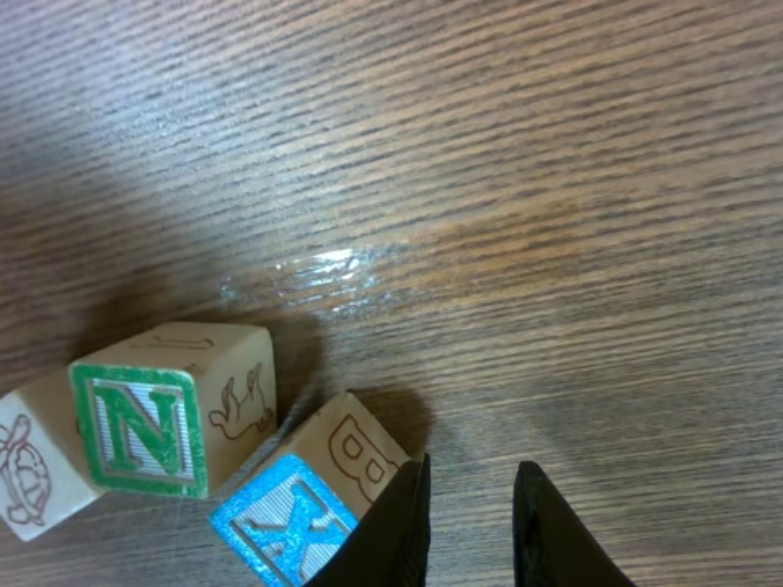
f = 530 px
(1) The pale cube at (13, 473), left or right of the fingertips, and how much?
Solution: 0.104 m to the left
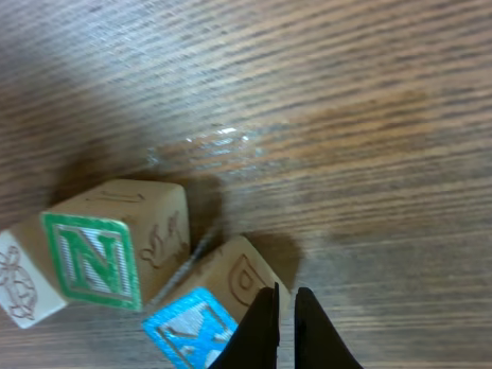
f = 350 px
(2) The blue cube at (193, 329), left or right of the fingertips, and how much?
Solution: 0.026 m to the left
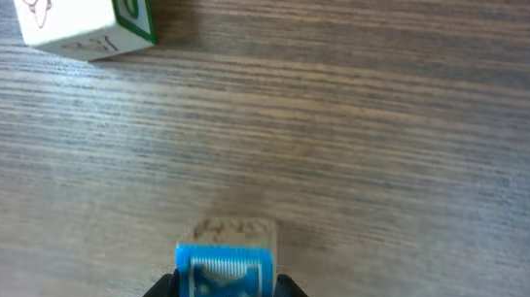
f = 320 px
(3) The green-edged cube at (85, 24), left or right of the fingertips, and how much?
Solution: 0.041 m to the left
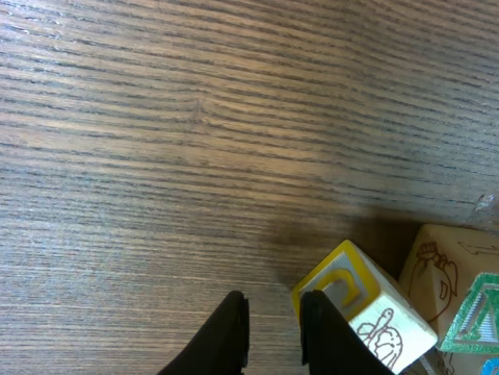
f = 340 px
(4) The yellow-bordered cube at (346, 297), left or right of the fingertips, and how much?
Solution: 0.021 m to the right
